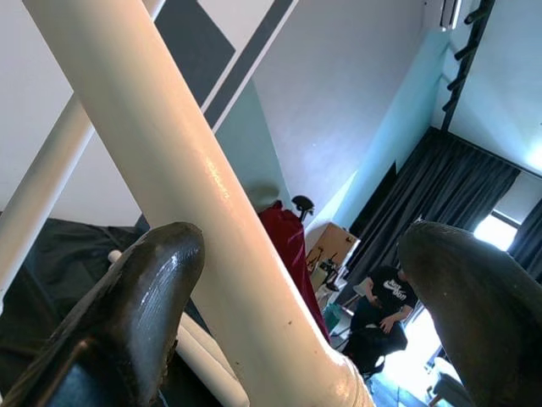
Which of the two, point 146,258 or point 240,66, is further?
point 240,66

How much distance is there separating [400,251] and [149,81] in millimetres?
94

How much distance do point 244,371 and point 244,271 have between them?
30mm

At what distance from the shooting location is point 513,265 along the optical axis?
2.69 inches

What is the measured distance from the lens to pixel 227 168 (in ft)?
0.368

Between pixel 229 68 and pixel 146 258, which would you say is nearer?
pixel 146 258

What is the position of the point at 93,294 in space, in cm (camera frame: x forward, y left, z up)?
(6.3, 3.4, -1.7)

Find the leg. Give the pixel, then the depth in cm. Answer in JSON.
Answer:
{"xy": [196, 186], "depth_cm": 10.3}

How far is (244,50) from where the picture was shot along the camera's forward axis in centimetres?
102.4

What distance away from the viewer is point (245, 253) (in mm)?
102

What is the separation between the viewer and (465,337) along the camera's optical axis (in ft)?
0.246

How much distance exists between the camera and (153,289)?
67mm

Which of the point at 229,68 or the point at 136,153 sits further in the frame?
the point at 229,68

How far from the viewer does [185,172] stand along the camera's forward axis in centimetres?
10.4

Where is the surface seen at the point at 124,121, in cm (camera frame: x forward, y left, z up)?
(10.6, 4.7, 2.5)

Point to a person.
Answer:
(385, 296)

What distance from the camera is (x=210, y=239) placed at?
0.101 metres
